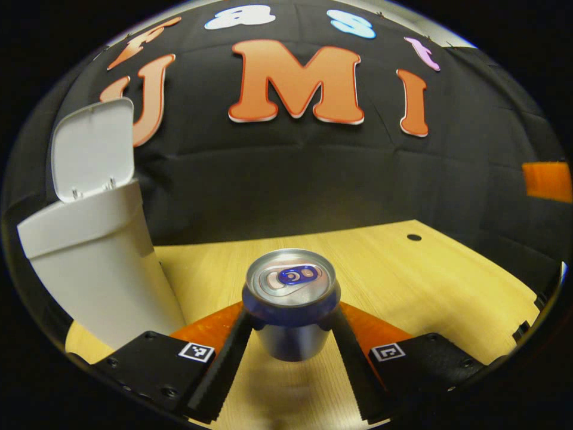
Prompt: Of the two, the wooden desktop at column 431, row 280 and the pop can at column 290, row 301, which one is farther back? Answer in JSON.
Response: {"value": "wooden desktop"}

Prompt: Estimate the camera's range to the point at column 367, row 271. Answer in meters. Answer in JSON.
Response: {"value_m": 0.419}

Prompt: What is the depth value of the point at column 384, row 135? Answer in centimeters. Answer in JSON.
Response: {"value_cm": 50.5}

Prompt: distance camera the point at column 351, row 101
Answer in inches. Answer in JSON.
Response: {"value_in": 16.9}

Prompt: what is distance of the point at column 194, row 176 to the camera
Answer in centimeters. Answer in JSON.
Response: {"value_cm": 47.2}

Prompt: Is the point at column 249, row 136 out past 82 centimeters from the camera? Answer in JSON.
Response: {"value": false}

